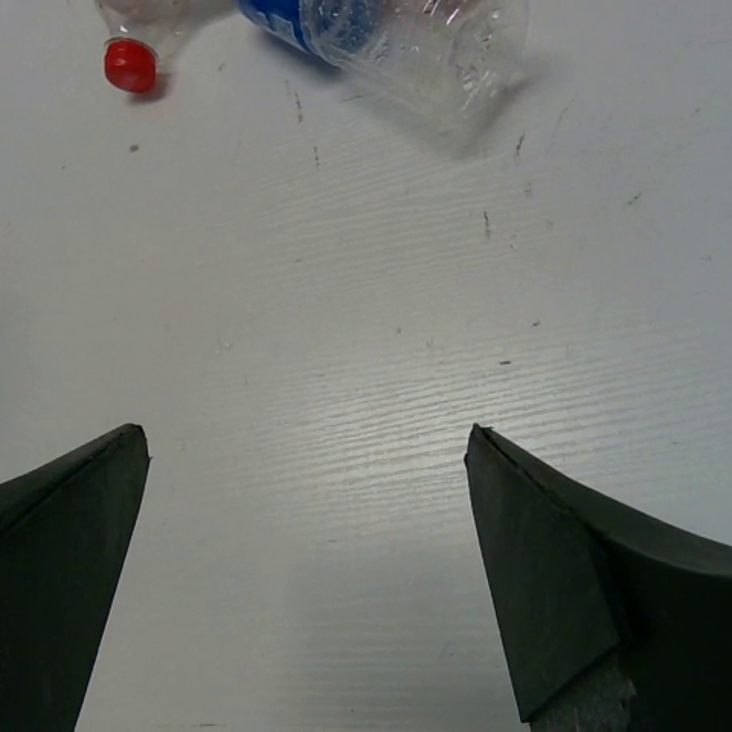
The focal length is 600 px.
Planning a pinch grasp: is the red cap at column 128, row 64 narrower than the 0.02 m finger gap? no
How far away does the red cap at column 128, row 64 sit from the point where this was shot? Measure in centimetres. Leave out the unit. 35.9
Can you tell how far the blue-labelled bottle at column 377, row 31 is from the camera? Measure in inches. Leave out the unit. 12.8
